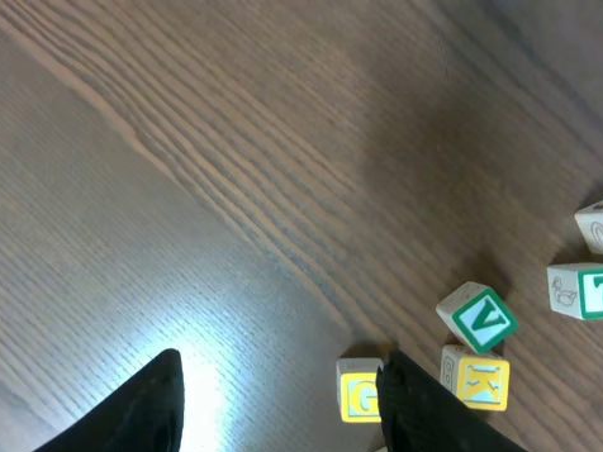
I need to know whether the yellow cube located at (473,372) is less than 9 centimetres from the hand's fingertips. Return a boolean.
False
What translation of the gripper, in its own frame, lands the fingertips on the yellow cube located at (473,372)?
11.8 centimetres right; 11.3 centimetres down; 11.2 centimetres forward
